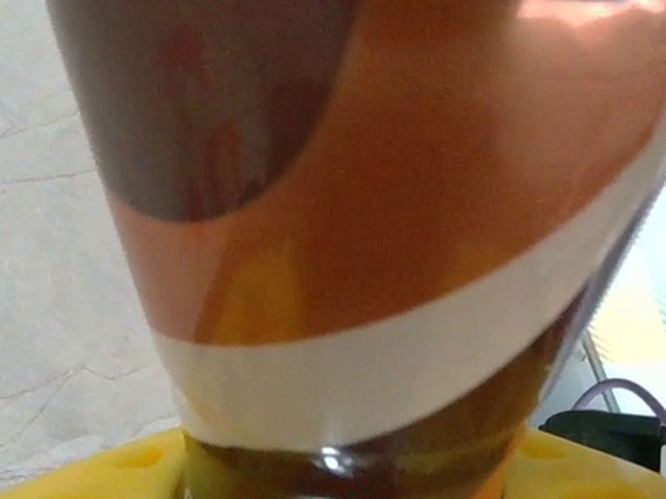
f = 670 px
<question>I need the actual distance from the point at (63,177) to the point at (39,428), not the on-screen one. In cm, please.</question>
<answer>10.3 centimeters</answer>
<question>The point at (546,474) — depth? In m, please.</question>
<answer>0.076 meters</answer>
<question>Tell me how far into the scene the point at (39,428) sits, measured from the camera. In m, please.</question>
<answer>0.262 meters</answer>
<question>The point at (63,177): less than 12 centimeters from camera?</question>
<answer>No</answer>
